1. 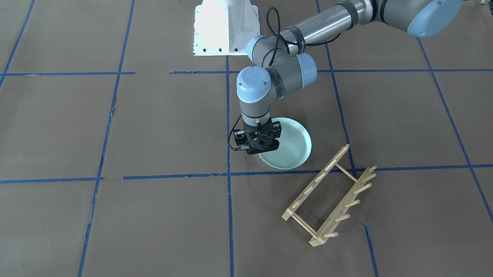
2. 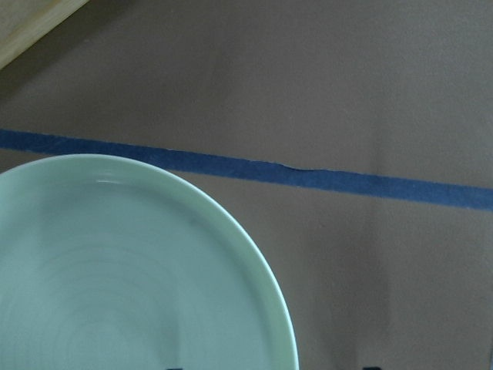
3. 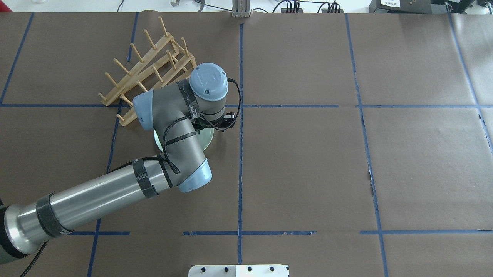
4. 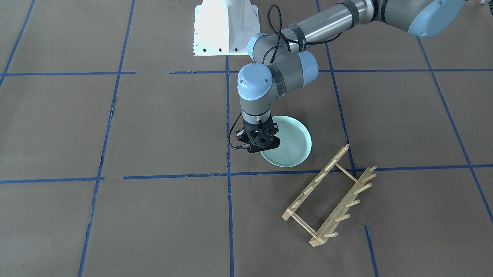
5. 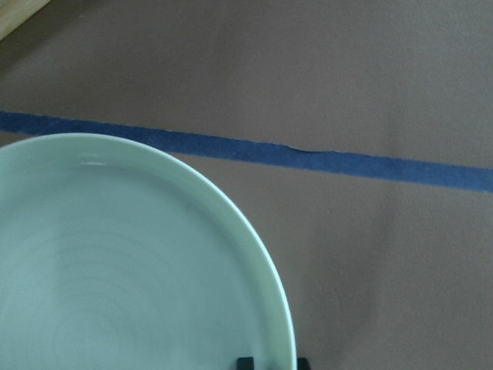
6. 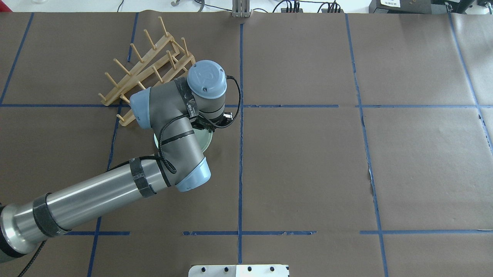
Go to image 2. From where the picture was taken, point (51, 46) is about 0.187 metres away.
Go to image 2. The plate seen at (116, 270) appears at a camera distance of 0.171 metres.
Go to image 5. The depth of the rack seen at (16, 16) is 0.175 metres.
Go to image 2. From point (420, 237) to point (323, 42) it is 0.101 metres.
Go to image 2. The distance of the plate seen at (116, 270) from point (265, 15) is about 0.143 metres.
